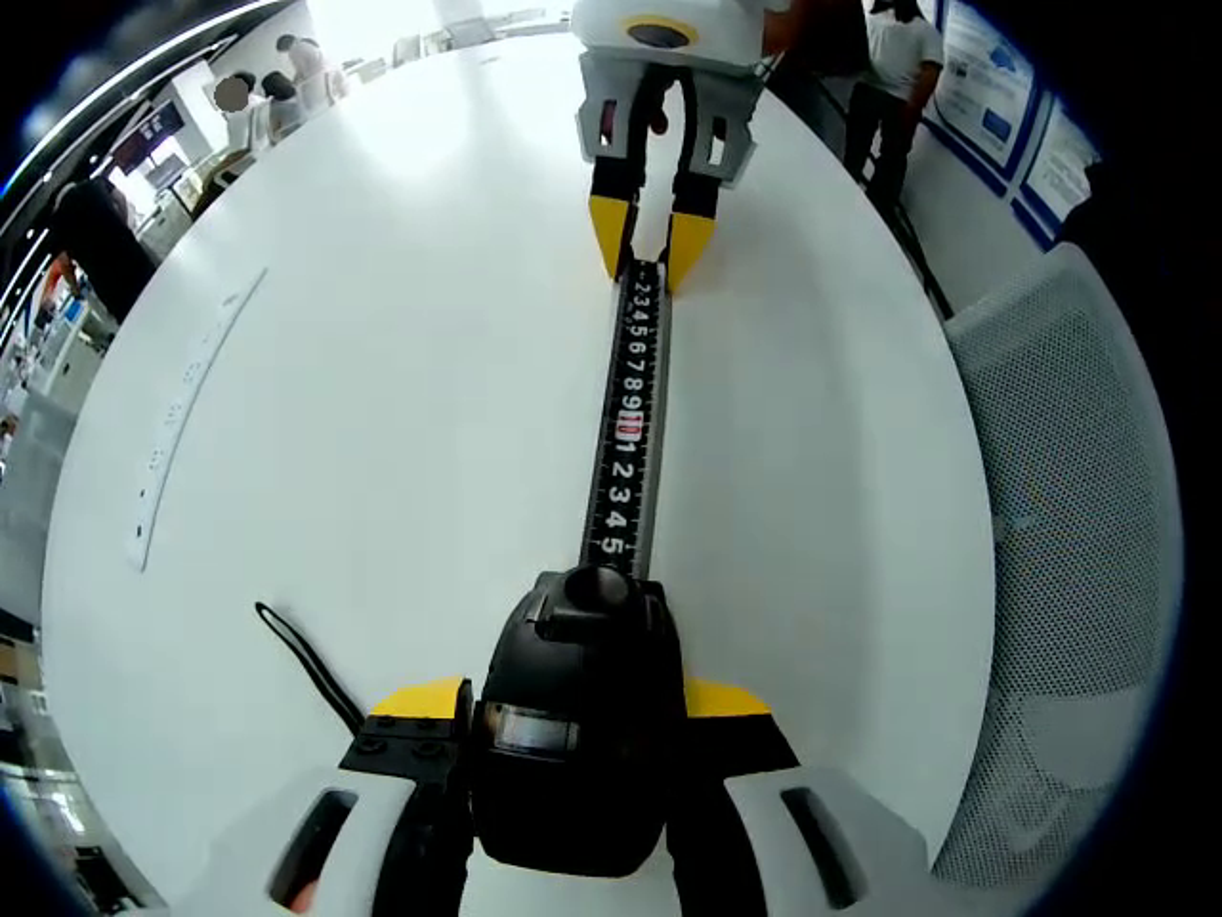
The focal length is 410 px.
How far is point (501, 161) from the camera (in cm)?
28.7
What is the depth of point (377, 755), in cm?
6.3
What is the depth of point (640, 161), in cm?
15.9
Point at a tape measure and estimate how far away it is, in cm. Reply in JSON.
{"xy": [617, 539], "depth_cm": 15.6}
